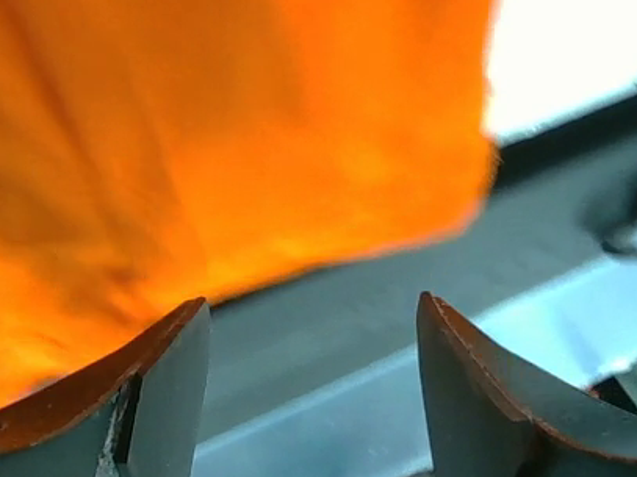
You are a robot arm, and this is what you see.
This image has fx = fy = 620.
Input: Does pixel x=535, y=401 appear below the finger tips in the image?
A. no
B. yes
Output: B. yes
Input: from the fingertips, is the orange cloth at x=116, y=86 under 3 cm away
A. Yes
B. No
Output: B. No
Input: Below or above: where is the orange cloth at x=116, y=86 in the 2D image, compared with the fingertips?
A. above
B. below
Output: A. above
